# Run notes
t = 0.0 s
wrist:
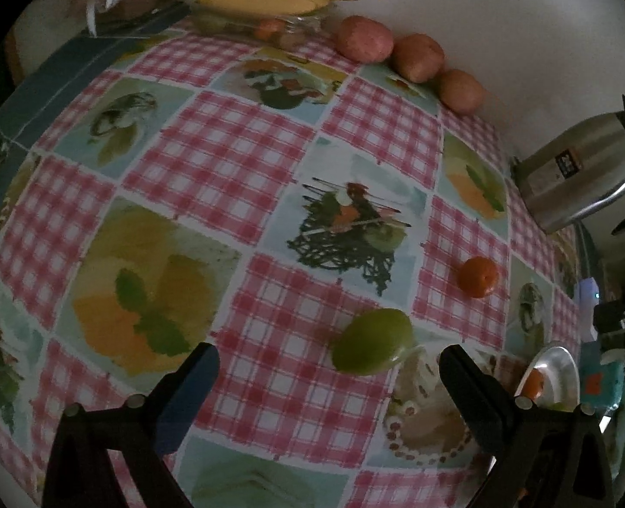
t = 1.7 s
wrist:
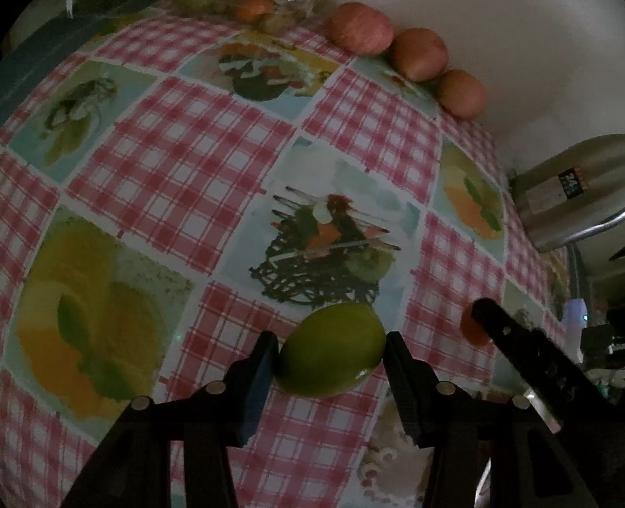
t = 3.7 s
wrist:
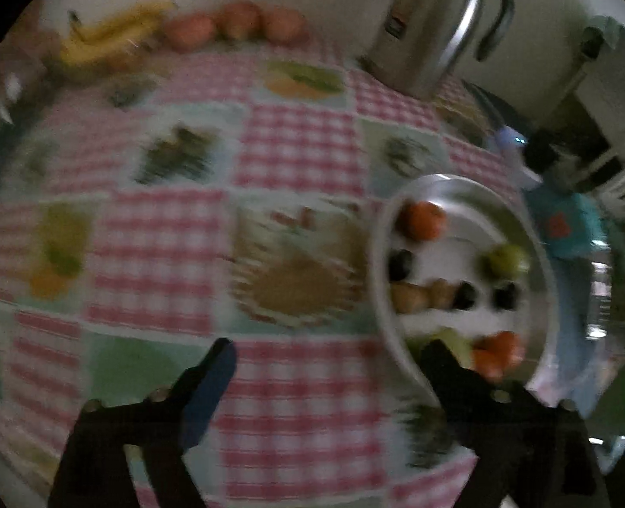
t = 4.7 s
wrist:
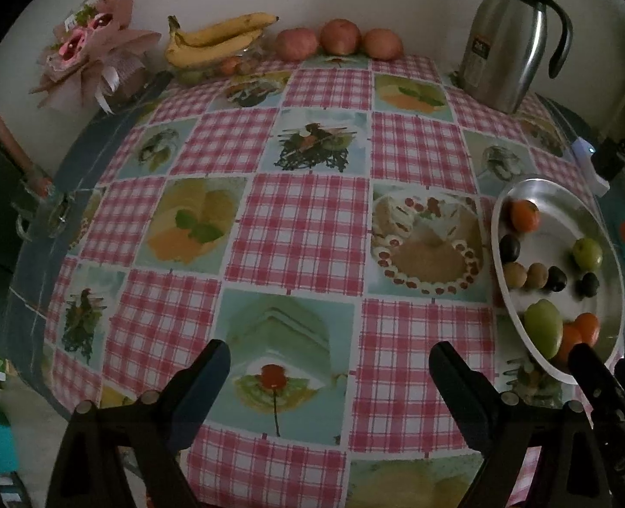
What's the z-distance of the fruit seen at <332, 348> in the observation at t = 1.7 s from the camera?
10cm
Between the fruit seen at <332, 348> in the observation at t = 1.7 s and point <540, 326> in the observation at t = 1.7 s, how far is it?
32cm
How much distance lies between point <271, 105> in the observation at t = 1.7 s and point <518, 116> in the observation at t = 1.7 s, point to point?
38cm
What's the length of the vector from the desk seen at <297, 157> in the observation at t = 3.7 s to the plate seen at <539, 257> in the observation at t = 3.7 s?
29cm
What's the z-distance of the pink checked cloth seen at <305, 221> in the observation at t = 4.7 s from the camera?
25cm
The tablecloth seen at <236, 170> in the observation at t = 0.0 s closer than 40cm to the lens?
Yes
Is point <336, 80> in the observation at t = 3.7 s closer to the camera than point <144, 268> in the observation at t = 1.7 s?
No
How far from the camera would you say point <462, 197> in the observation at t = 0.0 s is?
25cm
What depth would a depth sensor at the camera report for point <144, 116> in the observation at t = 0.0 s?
18cm
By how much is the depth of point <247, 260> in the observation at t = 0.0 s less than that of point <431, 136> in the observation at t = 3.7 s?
12cm
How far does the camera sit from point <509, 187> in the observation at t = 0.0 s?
29cm
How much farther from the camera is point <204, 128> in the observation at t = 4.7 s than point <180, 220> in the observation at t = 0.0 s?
16cm
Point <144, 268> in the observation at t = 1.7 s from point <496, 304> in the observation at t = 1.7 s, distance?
21cm
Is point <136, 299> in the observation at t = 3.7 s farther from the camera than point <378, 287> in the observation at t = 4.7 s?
No
